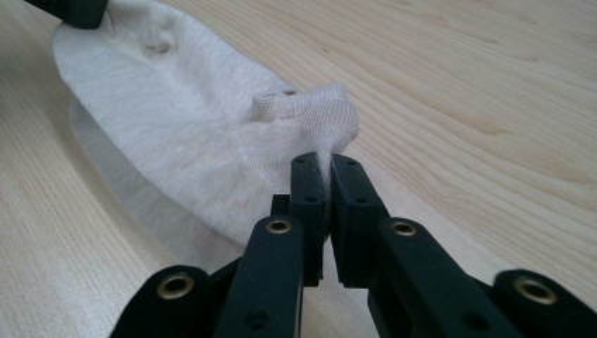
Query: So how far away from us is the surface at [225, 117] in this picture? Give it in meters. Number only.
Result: 0.134
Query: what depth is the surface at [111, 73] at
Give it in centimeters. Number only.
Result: 15.4
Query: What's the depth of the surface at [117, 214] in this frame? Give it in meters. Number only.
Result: 0.149
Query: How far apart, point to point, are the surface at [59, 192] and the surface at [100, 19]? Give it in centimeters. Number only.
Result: 9.3
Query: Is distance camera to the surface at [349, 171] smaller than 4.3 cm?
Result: no
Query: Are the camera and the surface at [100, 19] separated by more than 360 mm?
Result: no
